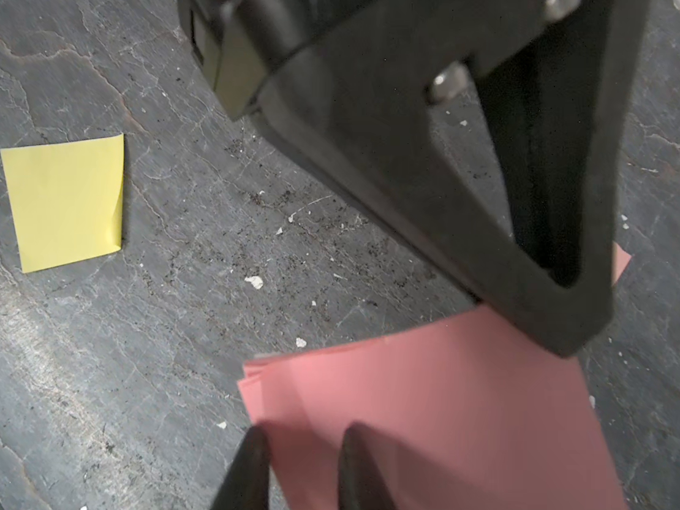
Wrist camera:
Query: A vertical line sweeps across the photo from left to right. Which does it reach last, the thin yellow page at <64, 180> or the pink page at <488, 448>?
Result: The pink page
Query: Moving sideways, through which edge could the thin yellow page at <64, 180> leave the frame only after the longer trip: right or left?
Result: Right
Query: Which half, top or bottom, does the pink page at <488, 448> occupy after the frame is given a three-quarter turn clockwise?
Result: Top
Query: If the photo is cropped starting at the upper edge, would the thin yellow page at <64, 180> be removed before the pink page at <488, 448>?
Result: Yes
